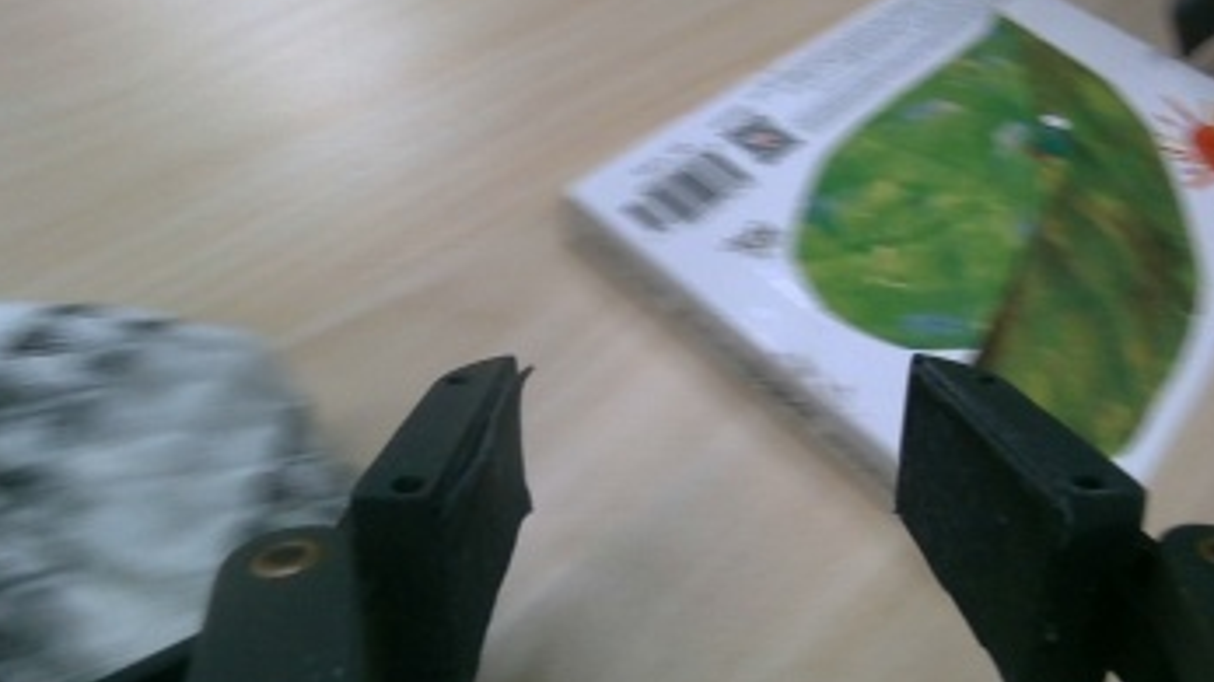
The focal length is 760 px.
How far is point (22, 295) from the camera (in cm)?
16.2
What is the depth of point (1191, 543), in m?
0.065
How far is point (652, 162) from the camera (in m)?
0.177
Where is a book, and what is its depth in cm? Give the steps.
Position in the image: (977, 190)
Endpoints: (742, 83), (1211, 375)
Apparent span = √((1211 − 742)² + (375 − 83)²) = 552 px
Physical span ≈ 12.7 cm
Distance = focal length × physical span / apparent span = 760 × 12.7 / 552 = 17.5 cm
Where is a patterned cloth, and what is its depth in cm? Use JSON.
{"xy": [113, 449], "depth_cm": 10.3}
